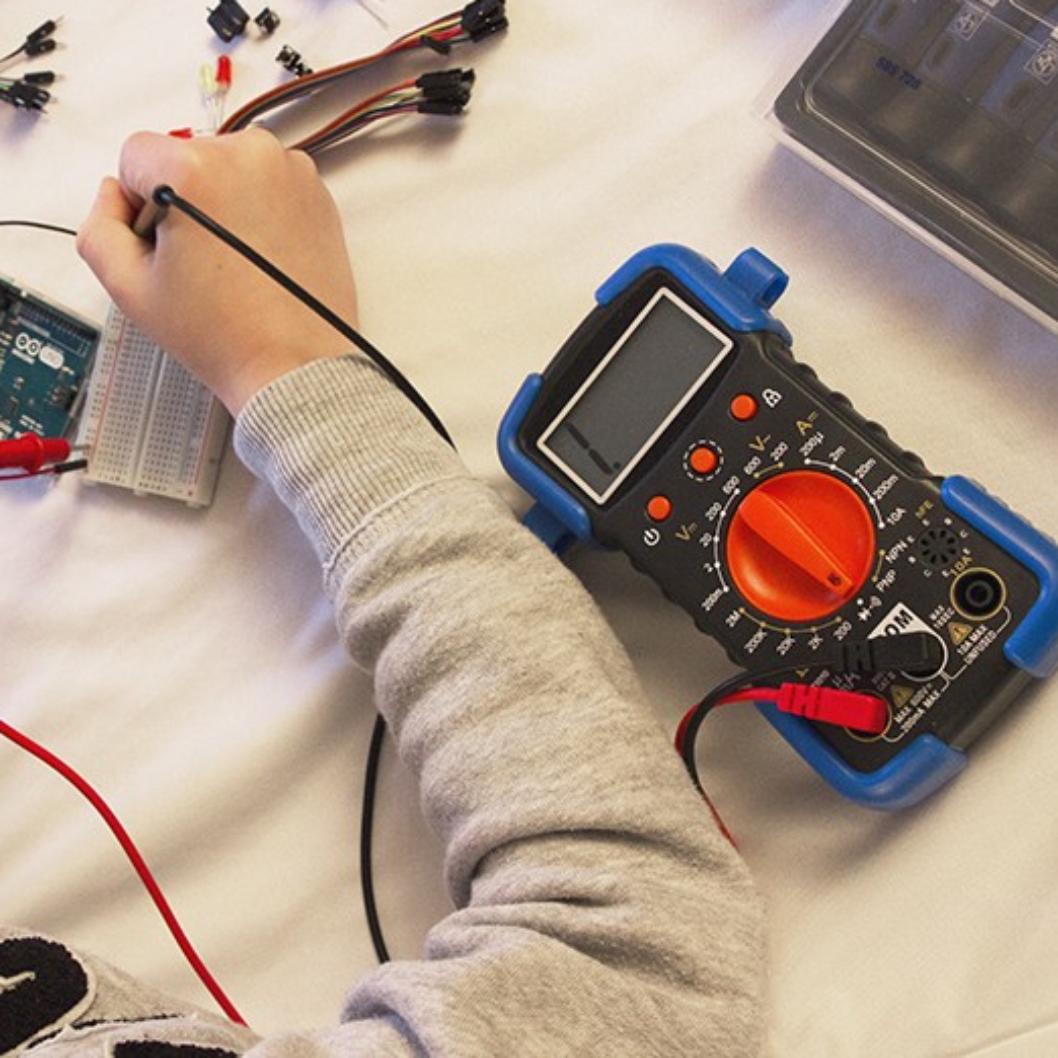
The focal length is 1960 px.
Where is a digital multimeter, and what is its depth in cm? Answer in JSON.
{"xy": [787, 513], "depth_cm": 67.0}
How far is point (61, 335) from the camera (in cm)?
79.9
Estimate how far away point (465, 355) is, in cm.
75.5
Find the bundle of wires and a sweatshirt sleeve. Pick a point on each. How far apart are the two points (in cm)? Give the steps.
Bundle of wires: pixel (398, 94), depth ≈ 76.7 cm
Sweatshirt sleeve: pixel (509, 759), depth ≈ 65.8 cm
Gap in the image plane ≈ 24.9 cm
Depth gap = 76.7 − 65.8 = 10.9 cm
Straight-line distance = √(gap in the image plane² + depth gap²) = √(24.9² + 10.9²) = 27.2 cm
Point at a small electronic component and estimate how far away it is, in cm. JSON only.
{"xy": [3, 361], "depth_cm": 80.7}
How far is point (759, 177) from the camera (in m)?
0.73
